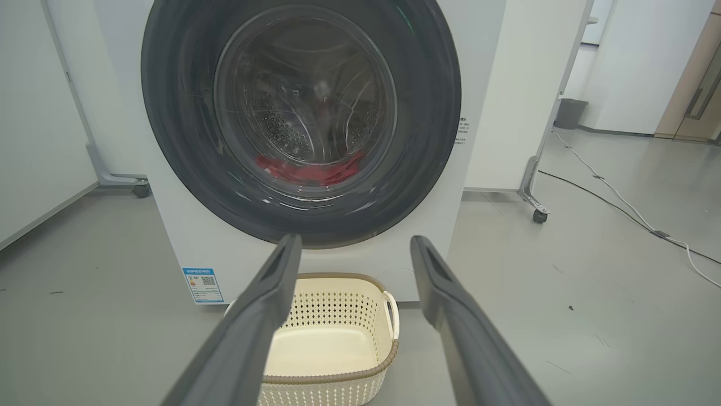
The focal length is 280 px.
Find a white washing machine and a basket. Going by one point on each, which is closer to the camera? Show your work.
White washing machine: pixel (304, 100), depth ≈ 45.1 cm
Basket: pixel (334, 345), depth ≈ 53.3 cm
Comparison: 45.1 < 53.3
Closer: white washing machine
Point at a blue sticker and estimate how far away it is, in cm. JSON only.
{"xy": [201, 279], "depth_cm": 54.7}
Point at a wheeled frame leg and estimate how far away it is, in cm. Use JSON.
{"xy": [542, 212], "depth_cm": 97.7}
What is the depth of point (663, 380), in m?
0.494
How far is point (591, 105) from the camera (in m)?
2.278
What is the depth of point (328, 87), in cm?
43.8
